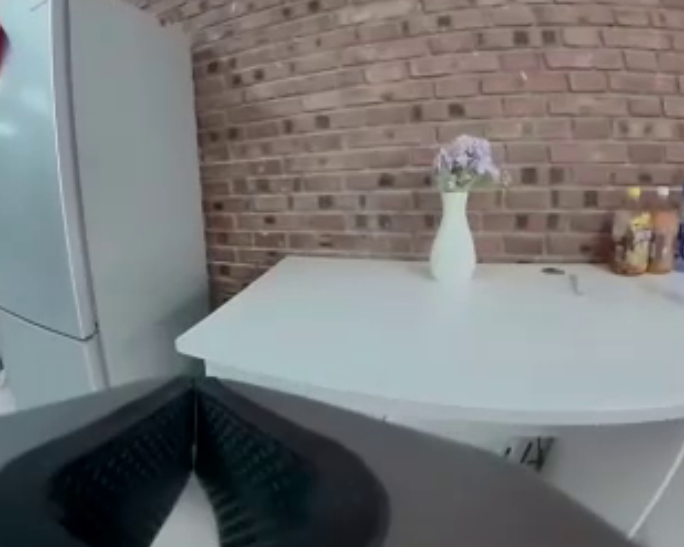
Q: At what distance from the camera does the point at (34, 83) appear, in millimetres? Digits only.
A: 399
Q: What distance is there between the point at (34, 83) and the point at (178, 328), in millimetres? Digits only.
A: 778
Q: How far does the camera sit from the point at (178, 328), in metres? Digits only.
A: 0.931
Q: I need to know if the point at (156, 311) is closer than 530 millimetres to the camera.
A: nope
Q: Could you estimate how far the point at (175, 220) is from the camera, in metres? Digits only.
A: 0.874
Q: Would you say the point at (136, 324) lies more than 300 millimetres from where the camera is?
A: yep
